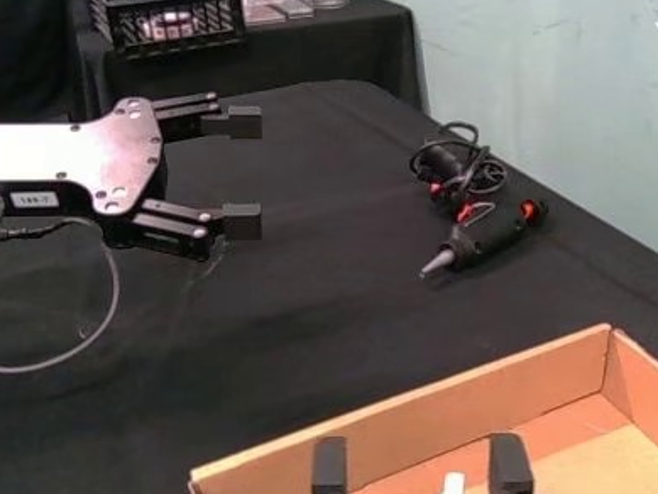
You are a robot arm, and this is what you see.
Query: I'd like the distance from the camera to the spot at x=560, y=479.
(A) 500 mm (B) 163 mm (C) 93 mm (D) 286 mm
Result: (D)
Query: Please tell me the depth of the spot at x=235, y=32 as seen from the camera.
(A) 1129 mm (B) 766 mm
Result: (A)
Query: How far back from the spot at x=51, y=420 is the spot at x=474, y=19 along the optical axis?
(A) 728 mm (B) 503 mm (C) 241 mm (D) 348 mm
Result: (A)
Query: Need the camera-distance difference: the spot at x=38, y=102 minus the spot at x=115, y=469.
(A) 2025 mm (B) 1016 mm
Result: (A)
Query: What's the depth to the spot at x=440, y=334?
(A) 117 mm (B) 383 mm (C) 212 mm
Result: (B)
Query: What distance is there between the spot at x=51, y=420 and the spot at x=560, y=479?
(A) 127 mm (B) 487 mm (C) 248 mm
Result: (C)
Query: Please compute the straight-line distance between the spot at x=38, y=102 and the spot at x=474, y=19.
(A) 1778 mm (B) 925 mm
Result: (A)
